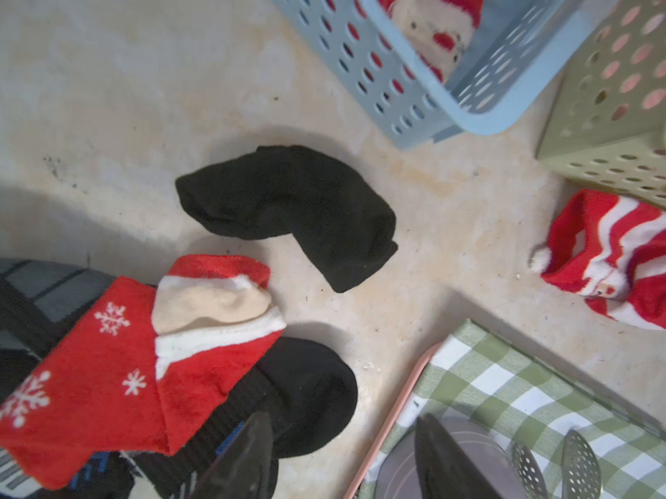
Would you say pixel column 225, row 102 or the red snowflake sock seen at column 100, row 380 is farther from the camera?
pixel column 225, row 102
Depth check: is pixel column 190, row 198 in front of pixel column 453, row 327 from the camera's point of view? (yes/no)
Yes
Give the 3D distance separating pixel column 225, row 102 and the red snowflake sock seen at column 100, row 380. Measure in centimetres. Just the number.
15.7
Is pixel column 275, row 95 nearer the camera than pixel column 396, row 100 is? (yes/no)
No
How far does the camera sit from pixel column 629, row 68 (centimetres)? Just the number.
16.0
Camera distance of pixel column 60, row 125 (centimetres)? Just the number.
16.0
